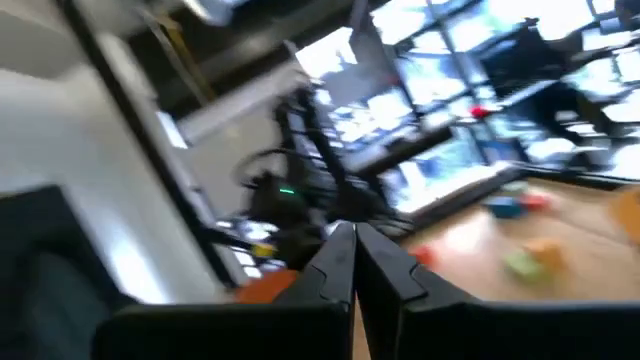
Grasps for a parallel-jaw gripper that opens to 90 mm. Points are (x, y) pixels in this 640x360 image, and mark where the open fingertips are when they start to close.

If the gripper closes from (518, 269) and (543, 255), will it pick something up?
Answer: No

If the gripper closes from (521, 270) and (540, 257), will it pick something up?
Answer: No

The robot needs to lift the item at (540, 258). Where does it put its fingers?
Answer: [[499, 269], [571, 251]]

